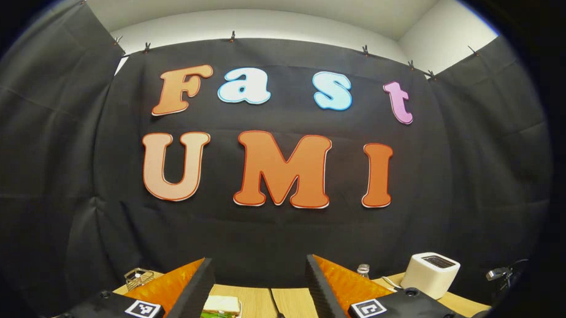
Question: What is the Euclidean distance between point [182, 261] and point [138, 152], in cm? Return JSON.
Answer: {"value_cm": 53.7}

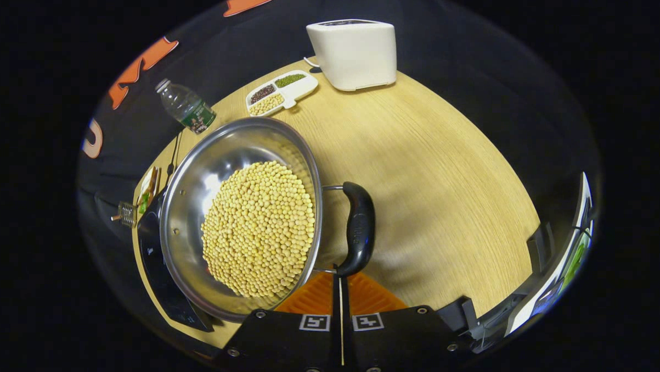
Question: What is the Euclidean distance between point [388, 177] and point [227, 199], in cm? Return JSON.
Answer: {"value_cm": 21.3}

